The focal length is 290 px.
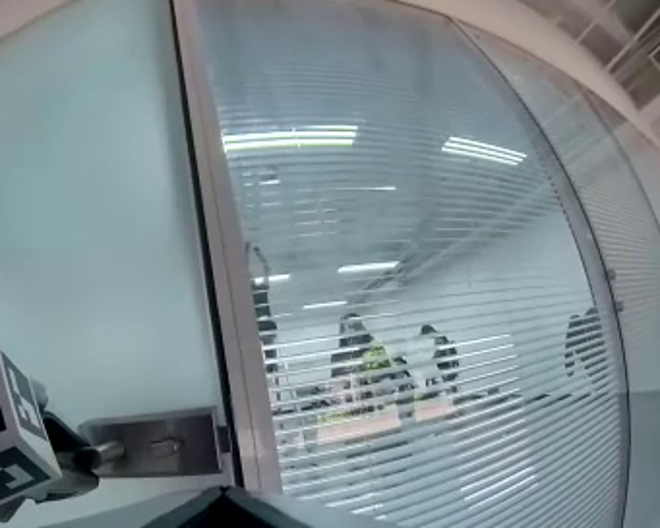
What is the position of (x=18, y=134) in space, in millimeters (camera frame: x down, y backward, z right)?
(-373, -436, -671)

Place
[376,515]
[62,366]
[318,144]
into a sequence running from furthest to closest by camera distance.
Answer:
[318,144]
[376,515]
[62,366]

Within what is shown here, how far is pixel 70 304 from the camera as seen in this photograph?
13.60 inches

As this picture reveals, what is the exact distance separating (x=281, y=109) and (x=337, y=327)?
18.98 inches

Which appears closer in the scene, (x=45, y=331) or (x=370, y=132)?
(x=45, y=331)

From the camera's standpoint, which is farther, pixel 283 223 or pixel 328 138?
pixel 328 138

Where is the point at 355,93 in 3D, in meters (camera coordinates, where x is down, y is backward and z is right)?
(-0.418, -0.734, 0.079)

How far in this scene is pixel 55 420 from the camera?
157 mm

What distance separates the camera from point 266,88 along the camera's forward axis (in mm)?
656

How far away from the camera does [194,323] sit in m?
0.405

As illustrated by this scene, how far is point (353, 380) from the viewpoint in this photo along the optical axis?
1.474 ft

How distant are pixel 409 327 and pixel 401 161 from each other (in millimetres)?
365

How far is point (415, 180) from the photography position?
2.188ft

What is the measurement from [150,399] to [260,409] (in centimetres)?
17.0

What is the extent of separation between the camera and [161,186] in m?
0.482

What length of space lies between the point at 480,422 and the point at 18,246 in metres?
0.935

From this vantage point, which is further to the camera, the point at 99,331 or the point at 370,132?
the point at 370,132

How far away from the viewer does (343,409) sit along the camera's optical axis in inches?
16.76

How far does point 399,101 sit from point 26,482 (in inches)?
37.55

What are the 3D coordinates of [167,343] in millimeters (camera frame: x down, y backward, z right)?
(113, -379, -241)

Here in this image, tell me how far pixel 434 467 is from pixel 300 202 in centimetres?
52.2

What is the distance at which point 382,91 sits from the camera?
77.3cm

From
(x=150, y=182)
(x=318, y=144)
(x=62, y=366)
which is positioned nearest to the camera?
(x=62, y=366)
